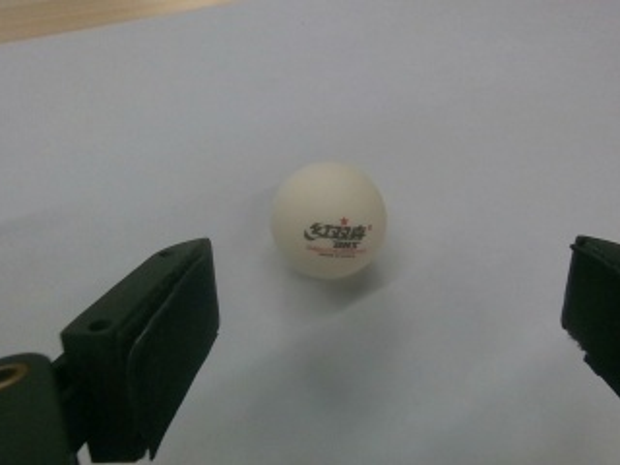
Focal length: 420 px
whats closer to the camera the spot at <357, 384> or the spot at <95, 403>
spot at <95, 403>
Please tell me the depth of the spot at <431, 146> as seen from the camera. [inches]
7.6
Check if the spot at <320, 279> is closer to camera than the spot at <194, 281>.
nope
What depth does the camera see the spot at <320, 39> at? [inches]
9.4
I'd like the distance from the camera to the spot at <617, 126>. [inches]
8.0
